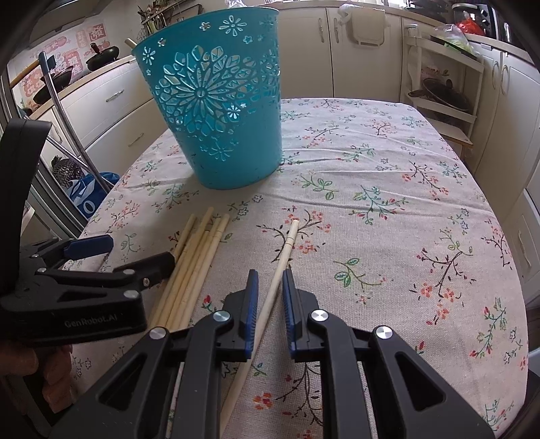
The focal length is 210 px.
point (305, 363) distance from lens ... 9.4 cm
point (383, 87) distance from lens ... 78.3 cm
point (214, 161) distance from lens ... 17.3 cm
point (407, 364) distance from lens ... 4.7 cm
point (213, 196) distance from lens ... 19.8 cm
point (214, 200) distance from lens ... 19.3 cm
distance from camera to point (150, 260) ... 11.9 cm
